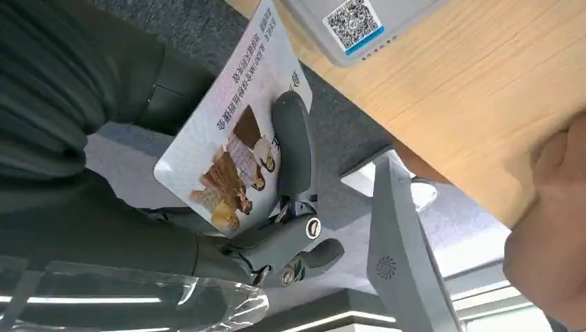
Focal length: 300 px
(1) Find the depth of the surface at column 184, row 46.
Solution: 0.896 m.
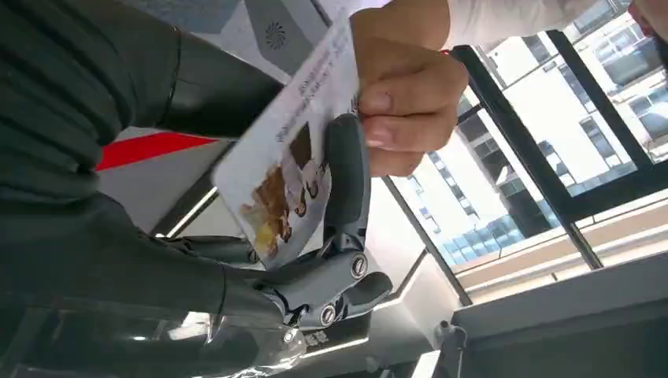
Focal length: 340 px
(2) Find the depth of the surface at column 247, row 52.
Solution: 2.220 m.
